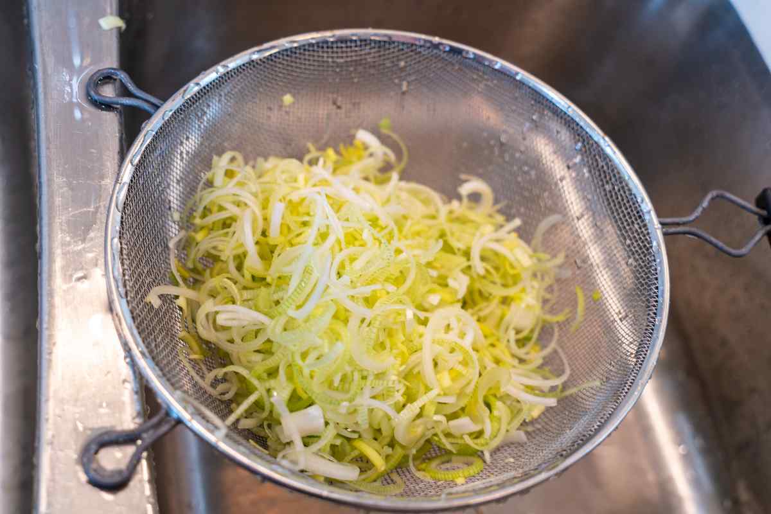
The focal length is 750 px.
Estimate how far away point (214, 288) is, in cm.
34.3
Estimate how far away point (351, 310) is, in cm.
32.4
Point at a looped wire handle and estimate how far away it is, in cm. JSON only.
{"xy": [118, 440], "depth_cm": 26.9}
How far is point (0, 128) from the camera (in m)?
0.36
